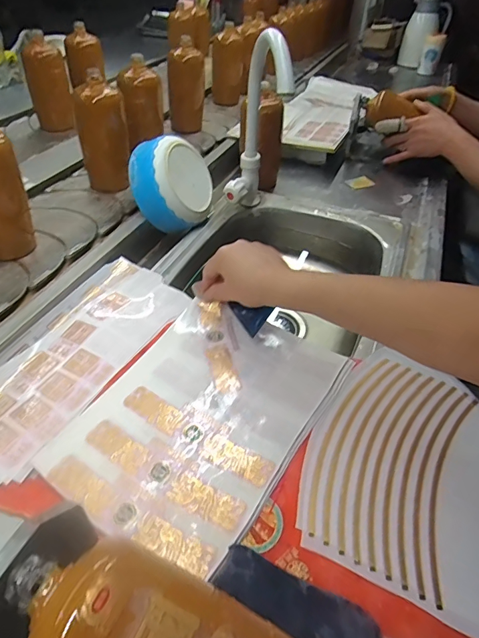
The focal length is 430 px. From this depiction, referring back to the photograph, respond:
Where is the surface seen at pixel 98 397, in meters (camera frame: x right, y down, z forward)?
(-0.155, 0.086, 0.474)

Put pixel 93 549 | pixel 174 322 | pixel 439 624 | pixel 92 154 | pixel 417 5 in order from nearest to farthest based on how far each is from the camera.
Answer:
pixel 93 549, pixel 439 624, pixel 174 322, pixel 92 154, pixel 417 5

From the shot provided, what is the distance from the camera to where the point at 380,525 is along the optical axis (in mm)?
376

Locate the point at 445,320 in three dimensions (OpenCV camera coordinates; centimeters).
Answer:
(17.7, 0.1, 37.0)

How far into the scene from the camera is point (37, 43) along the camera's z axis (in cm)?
91.3

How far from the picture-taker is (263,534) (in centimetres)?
37.1

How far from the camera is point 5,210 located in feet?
1.959

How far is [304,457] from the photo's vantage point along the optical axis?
42.5 cm

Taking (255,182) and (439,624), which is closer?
(439,624)

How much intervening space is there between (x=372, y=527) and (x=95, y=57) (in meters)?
1.150

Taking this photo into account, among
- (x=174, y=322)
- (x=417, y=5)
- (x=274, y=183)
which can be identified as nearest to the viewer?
(x=174, y=322)

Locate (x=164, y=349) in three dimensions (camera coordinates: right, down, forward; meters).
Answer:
(-0.089, 0.036, 0.515)

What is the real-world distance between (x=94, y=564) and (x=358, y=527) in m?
0.234

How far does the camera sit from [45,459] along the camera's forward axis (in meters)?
0.418

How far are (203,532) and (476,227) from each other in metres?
0.937

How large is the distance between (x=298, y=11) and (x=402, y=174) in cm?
93.4

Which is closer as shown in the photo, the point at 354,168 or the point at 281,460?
the point at 281,460

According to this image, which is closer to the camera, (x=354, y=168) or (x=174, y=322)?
(x=174, y=322)

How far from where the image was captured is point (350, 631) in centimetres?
29.0

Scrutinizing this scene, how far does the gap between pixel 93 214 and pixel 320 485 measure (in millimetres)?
567

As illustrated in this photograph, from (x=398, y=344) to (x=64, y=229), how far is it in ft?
1.811

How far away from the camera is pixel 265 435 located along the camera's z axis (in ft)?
1.433

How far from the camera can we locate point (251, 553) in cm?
33.3
